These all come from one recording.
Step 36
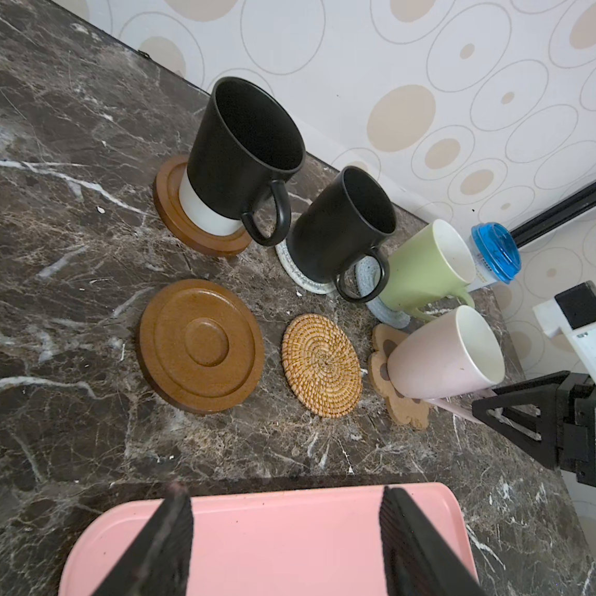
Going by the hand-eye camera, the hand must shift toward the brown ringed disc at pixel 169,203 up.
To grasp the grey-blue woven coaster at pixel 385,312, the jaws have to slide right.
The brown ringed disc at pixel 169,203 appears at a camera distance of 32.6 cm.
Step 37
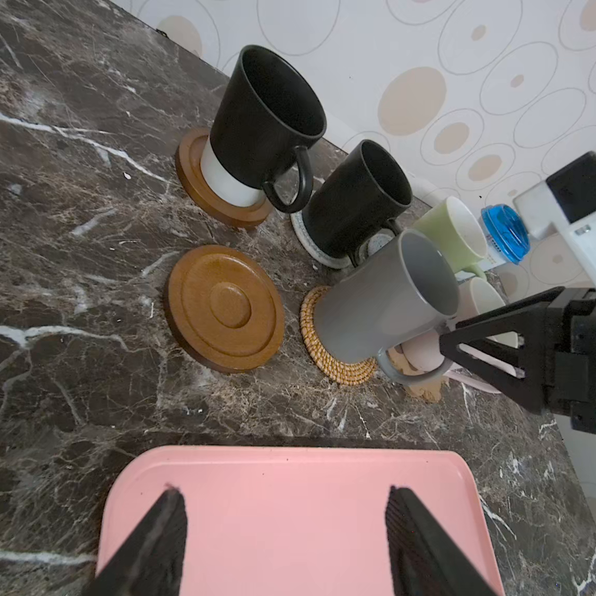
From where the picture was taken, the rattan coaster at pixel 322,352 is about 34.8 cm away.
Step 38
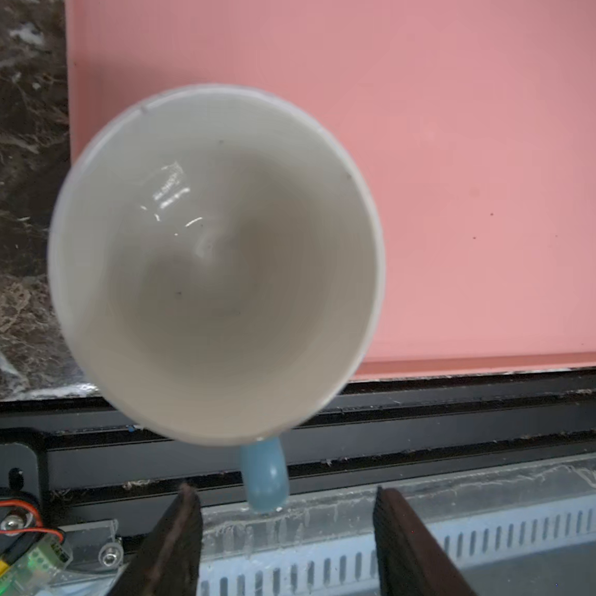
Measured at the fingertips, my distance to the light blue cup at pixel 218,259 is 11.3 cm.
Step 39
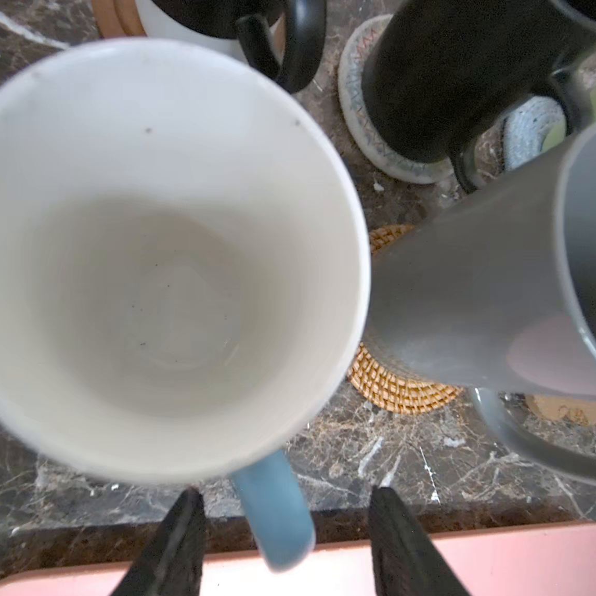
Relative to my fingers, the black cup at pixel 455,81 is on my right.
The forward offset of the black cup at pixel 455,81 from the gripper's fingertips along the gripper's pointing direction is 13.2 cm.
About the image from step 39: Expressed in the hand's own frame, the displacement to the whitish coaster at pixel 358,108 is 4.7 cm right, 9.6 cm up and 17.9 cm forward.
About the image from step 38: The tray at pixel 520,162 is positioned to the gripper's right.
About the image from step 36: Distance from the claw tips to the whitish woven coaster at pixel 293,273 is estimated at 31.5 cm.
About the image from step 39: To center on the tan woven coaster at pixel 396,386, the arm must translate right.
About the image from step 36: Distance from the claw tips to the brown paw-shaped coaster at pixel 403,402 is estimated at 35.6 cm.
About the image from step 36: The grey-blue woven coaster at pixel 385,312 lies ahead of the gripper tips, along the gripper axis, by 35.6 cm.
